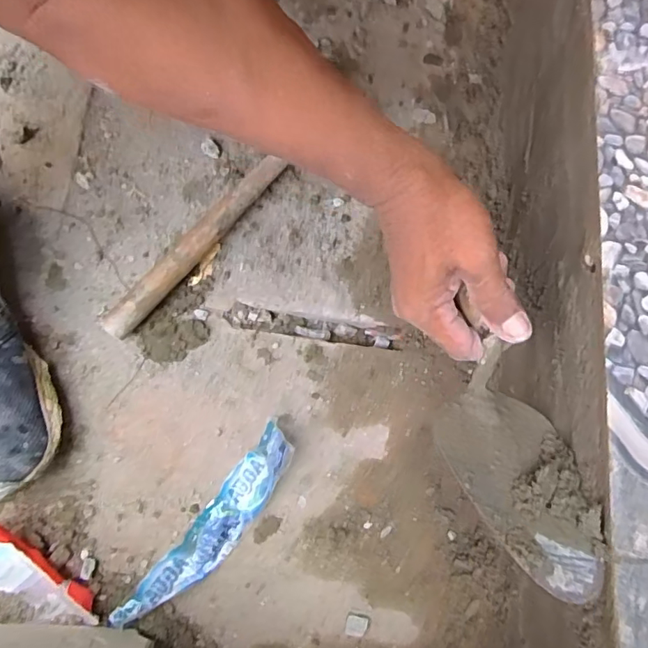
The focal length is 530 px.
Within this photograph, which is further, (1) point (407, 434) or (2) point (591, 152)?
(1) point (407, 434)

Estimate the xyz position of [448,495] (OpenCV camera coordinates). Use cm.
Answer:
(11.3, 15.6, 48.0)

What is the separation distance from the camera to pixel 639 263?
334mm

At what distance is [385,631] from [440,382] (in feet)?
0.728

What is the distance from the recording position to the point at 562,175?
1.295 ft

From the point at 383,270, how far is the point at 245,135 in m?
0.244

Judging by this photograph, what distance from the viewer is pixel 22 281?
18.70 inches

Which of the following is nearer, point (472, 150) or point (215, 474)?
point (215, 474)

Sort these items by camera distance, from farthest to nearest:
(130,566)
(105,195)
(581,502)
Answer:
(105,195)
(130,566)
(581,502)

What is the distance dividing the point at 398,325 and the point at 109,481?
0.298m

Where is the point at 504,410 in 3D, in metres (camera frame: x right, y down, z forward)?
(0.123, 0.059, 0.361)

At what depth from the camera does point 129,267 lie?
49.5 centimetres

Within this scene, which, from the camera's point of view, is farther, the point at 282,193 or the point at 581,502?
the point at 282,193

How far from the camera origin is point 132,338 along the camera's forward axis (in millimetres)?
481

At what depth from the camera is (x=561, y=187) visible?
1.298ft

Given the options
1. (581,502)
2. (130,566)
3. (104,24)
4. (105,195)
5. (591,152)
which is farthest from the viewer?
(105,195)

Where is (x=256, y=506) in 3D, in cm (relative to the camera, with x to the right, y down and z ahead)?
(-5.9, 15.8, 45.7)

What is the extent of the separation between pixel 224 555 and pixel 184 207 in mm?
321

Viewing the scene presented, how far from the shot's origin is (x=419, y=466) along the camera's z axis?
1.586 feet

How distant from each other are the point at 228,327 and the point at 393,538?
24.2 centimetres

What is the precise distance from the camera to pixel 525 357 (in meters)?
0.441

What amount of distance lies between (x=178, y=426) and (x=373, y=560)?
0.686 ft

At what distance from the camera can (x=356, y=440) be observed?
1.591 ft
